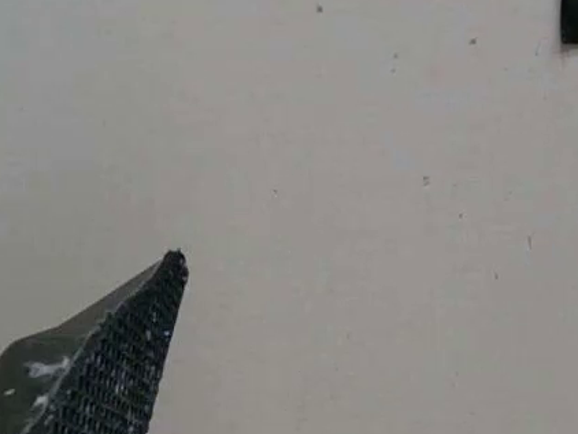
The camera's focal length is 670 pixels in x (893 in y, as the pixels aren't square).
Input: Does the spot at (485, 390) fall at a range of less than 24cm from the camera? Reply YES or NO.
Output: NO
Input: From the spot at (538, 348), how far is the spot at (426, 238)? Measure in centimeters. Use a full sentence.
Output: The direct distance between the spot at (538, 348) and the spot at (426, 238) works out to 11.0cm.
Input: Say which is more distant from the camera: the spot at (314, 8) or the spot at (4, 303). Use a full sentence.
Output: Of the spot at (314, 8) and the spot at (4, 303), the one farther from the camera is the spot at (4, 303).
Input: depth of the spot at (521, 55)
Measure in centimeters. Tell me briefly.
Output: The spot at (521, 55) sits 45.0cm from the camera.
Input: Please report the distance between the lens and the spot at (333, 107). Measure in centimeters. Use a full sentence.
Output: The spot at (333, 107) has a depth from the camera of 48.1cm.
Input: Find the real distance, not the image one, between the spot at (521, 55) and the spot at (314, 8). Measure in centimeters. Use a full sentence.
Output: Measured in 3D, the distance from the spot at (521, 55) to the spot at (314, 8) is 14.7cm.
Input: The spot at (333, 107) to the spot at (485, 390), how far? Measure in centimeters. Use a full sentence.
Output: In the real scene, the spot at (333, 107) and the spot at (485, 390) are separated by 20.4cm, point to point.
